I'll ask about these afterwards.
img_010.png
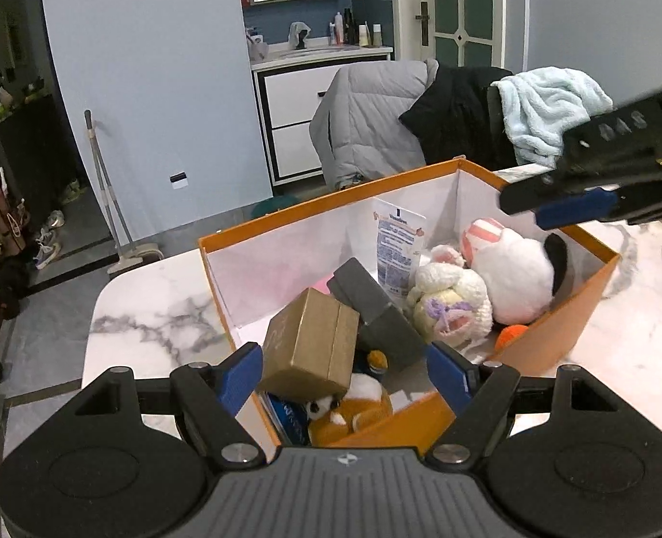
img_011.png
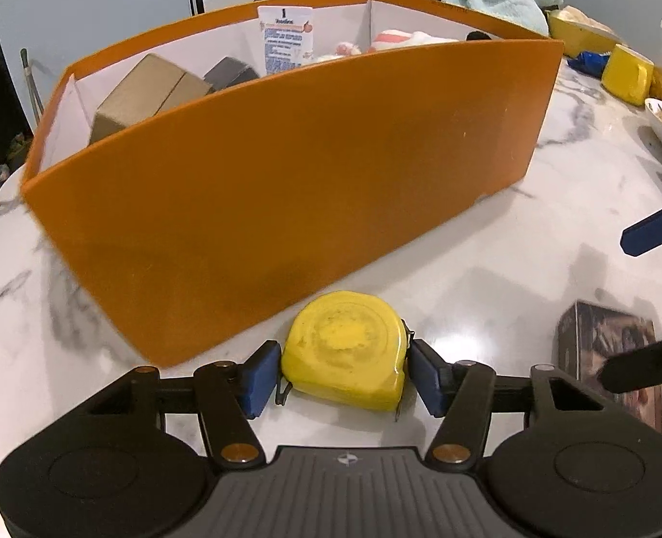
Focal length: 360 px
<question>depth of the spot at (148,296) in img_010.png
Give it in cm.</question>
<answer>39.7</answer>
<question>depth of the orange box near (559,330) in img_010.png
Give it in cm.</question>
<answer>21.1</answer>
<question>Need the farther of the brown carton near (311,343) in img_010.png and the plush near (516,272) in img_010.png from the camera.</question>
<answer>plush</answer>
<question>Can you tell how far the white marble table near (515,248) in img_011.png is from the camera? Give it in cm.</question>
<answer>19.5</answer>
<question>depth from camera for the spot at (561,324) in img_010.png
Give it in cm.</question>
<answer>20.4</answer>
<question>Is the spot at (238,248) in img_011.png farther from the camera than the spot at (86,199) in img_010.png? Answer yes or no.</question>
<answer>No.</answer>
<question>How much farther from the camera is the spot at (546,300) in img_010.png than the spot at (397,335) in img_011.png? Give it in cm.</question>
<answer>12.1</answer>
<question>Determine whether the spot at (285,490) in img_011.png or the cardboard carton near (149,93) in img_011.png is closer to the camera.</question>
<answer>spot at (285,490) in img_011.png</answer>
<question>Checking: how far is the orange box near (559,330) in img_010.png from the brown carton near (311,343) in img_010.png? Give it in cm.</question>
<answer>17.0</answer>
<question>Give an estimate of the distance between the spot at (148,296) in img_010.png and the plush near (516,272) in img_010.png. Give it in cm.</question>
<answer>39.5</answer>
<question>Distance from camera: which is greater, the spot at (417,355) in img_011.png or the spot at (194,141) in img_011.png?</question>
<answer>spot at (417,355) in img_011.png</answer>
